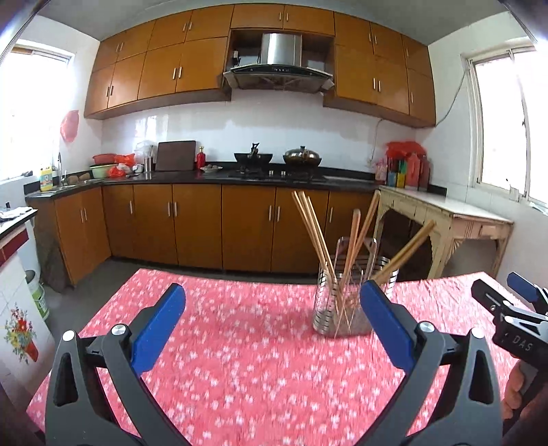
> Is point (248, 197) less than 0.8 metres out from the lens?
no
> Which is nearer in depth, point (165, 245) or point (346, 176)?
point (165, 245)
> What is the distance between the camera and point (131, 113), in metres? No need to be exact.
about 1.7 metres
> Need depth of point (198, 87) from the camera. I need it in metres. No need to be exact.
about 1.4 metres
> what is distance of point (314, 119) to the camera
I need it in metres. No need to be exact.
about 1.8 metres
